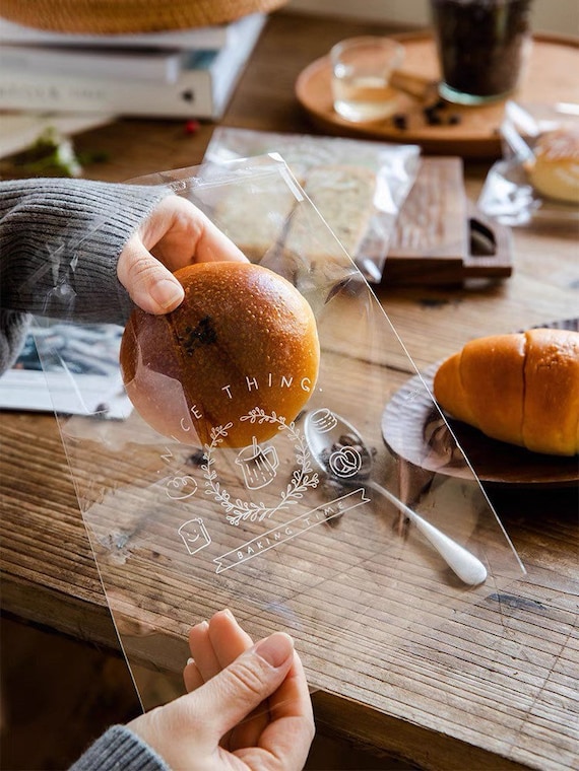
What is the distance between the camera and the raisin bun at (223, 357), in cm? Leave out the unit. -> 58.9
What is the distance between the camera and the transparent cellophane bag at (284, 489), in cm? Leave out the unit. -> 63.2
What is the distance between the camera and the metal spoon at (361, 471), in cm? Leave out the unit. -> 64.3
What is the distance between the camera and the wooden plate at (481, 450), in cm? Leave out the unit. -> 68.0
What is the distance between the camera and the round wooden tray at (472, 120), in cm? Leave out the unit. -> 101.7
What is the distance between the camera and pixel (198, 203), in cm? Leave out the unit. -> 67.0
